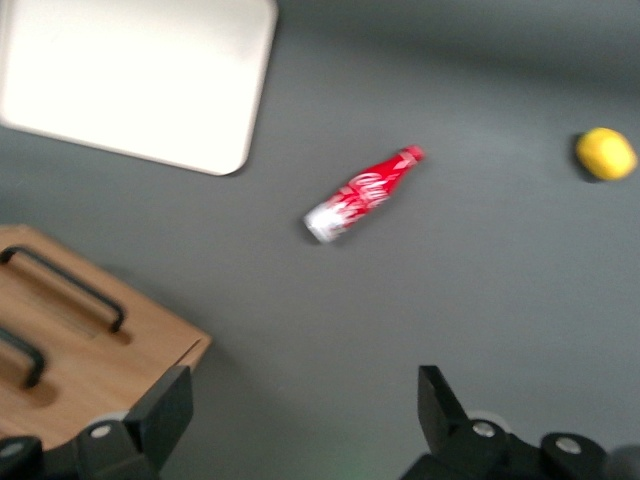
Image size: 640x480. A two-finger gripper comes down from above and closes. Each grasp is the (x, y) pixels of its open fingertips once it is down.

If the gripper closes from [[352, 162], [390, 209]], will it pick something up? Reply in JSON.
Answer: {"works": true}

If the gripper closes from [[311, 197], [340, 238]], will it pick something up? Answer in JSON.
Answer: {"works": false, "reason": "off_balance"}

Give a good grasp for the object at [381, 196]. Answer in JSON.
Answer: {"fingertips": [[352, 170], [381, 208]]}

